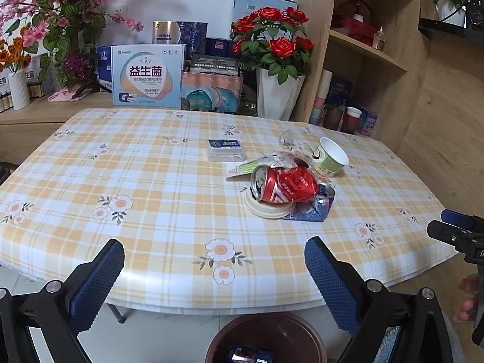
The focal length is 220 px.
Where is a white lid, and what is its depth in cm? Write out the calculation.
Location: (265, 211)
Edge pixels: (243, 200), (289, 213)
Size in the image = √((289 − 243)² + (213 − 200)²) = 48 px
Real size ≈ 7.9 cm
Distance from the camera = focal length × real size ÷ size in the image = 220 × 7.9 ÷ 48 = 36.2 cm
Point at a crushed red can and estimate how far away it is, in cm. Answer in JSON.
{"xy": [282, 184], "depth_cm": 31.4}
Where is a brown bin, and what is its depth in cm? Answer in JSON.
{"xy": [298, 351], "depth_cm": 40.4}
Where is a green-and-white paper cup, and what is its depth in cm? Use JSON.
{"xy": [330, 157], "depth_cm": 42.3}
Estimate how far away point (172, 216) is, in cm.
32.9
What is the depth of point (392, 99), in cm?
68.7
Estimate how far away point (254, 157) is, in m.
0.497
